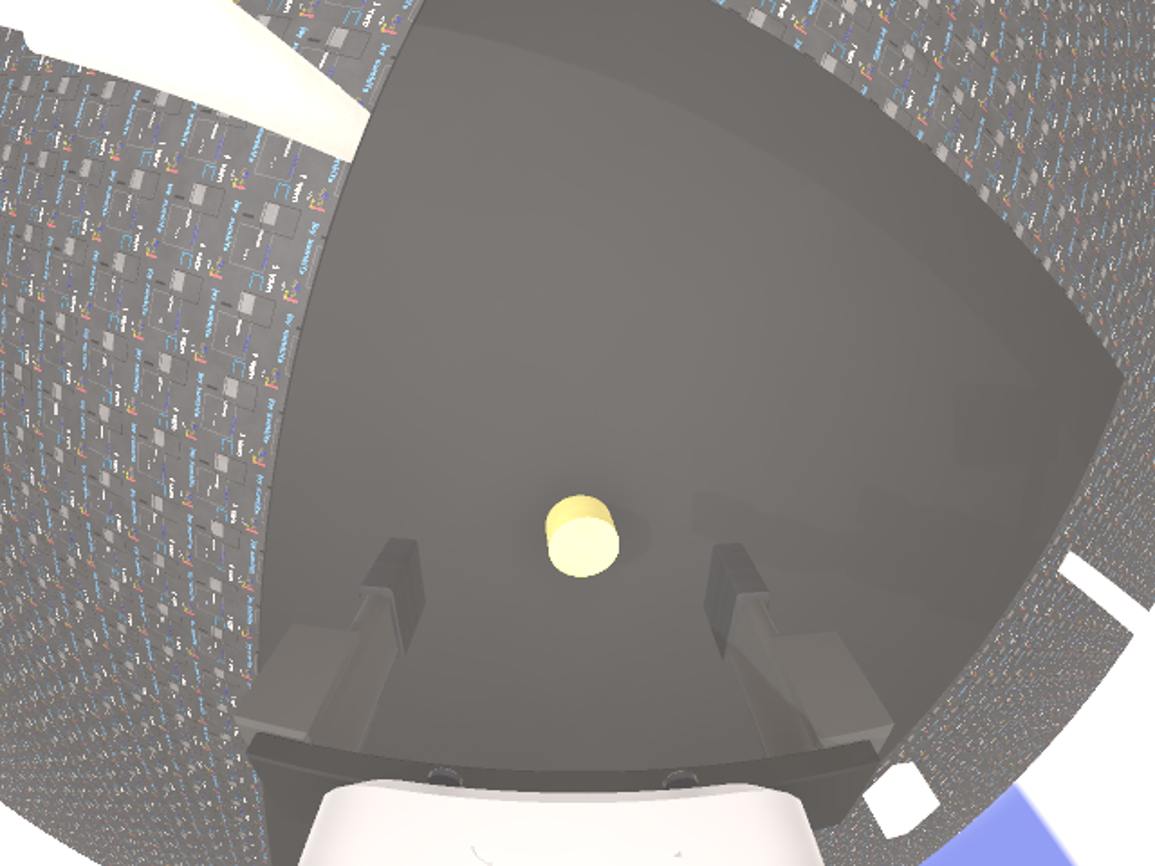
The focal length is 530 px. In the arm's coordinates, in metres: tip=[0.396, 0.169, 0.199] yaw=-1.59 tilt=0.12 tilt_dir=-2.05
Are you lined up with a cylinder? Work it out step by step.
Cylinder: at (582, 536)
Going straight down, the gripper lands at: (539, 419)
Offset right in the picture ≈ 0.020 m
Offset up in the picture ≈ -0.054 m
Picture right, in the arm's axes = (cos(yaw), sin(yaw)) = (cos(-1.59), sin(-1.59)) = (-0.019, -1.000)
Picture up, in the arm's axes = (-sin(yaw), cos(yaw)) = (1.000, -0.019)
Move = offset right * picture right + offset up * picture up = 0.020 * (-0.019, -1.000) + (-0.054) * (1.000, -0.019) = (-0.054, -0.019) m
Target = tip + move = (0.396, 0.169) + (-0.054, -0.019) = (0.342, 0.150) m
Length of the move = sqrt((-0.054)^2 + (-0.019)^2) = 0.057 m
Lined up (within 0.02 m)? 0.057 >= 0.02, so no
